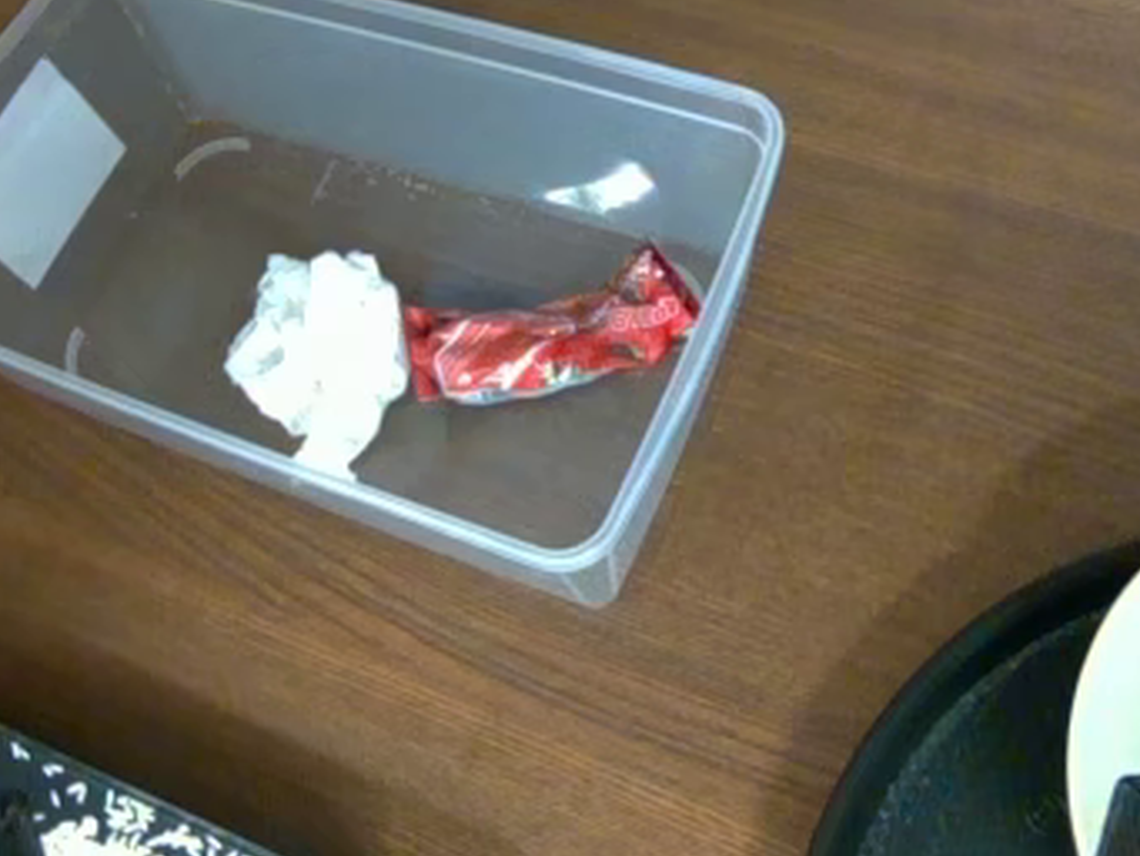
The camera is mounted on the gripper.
Which half of the picture would contain the white tissue, left or right, after a flip that keeps the top and bottom edges where they are?
=> right
With sorted(objs, key=lambda o: -o.x), would the white tissue appear before or after a detection at the image's centre column?
=> after
